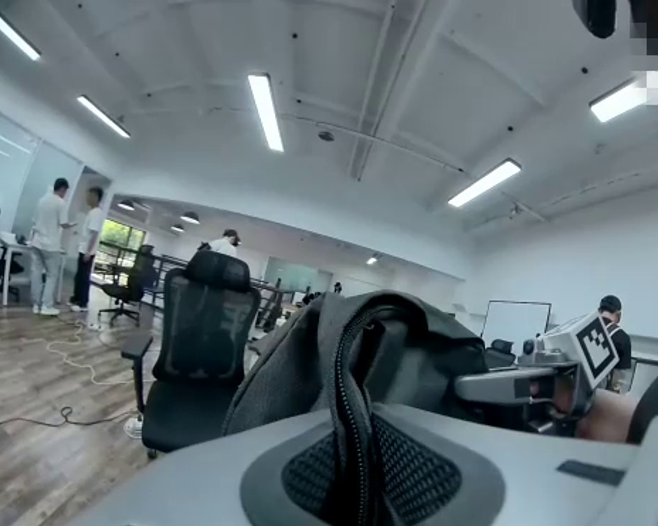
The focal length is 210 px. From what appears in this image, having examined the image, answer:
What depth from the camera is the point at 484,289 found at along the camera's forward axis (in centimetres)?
334.5

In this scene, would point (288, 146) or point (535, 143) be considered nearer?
point (535, 143)

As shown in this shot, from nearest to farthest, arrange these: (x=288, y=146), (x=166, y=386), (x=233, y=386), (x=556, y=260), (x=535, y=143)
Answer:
(x=166, y=386) < (x=233, y=386) < (x=535, y=143) < (x=556, y=260) < (x=288, y=146)

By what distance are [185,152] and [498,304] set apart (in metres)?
6.54

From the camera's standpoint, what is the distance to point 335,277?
5.87 meters

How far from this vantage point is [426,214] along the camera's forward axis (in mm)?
4002

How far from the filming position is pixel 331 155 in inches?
146.62

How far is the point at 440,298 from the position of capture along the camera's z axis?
4.58 metres

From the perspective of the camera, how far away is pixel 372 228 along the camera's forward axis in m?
3.93

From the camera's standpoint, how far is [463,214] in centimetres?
375.2

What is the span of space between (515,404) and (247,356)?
4.181 ft

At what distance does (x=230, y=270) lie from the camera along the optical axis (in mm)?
1151

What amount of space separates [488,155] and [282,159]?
3408 mm

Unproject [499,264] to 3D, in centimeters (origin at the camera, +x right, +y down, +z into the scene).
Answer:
(305.7, -8.1, 317.6)

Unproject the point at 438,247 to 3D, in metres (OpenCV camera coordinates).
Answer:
(2.160, -0.364, 3.942)

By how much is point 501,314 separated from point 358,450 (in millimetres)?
3855

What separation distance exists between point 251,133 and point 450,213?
13.345 ft

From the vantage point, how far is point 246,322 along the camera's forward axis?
45.85 inches

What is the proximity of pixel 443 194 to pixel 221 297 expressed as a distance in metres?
3.86

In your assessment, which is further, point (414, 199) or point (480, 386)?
point (414, 199)

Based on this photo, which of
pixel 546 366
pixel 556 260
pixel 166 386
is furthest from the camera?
pixel 556 260

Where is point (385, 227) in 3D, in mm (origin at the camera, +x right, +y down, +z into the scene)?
(1031, -682, 3941)

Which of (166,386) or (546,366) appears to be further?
(166,386)
